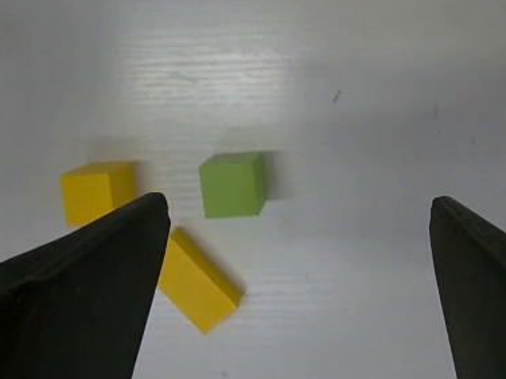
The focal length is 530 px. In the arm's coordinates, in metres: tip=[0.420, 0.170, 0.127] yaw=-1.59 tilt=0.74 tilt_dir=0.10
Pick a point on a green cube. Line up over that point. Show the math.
Green cube: at (232, 176)
Spot straight below the gripper: (332, 148)
Offset right in the image ≈ -0.043 m
Offset up in the image ≈ -0.010 m
Image right, in the arm's axes = (cos(yaw), sin(yaw)) = (cos(-1.59), sin(-1.59)) = (-0.019, -1.000)
Image up, in the arm's axes = (-sin(yaw), cos(yaw)) = (1.000, -0.019)
Move = offset right · image right + offset up · image up = -0.043 · (-0.019, -1.000) + (-0.010) · (1.000, -0.019) = (-0.009, 0.043) m
Target = tip + move = (0.420, 0.170) + (-0.009, 0.043) = (0.411, 0.213) m
Distance to move = √((-0.009)² + 0.043²) = 0.044 m
Already lined up (within 0.02 m)? 0.044 ≥ 0.02, so no
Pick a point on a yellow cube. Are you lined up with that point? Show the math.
Yellow cube: at (195, 285)
Spot straight below the gripper: (332, 148)
Offset right in the image ≈ -0.067 m
Offset up in the image ≈ -0.068 m
Image right, in the arm's axes = (cos(yaw), sin(yaw)) = (cos(-1.59), sin(-1.59)) = (-0.019, -1.000)
Image up, in the arm's axes = (-sin(yaw), cos(yaw)) = (1.000, -0.019)
Move = offset right · image right + offset up · image up = -0.067 · (-0.019, -1.000) + (-0.068) · (1.000, -0.019) = (-0.067, 0.068) m
Target = tip + move = (0.420, 0.170) + (-0.067, 0.068) = (0.353, 0.238) m
Distance to move = √((-0.067)² + 0.068²) = 0.095 m
Lined up (within 0.02 m)? 0.095 ≥ 0.02, so no
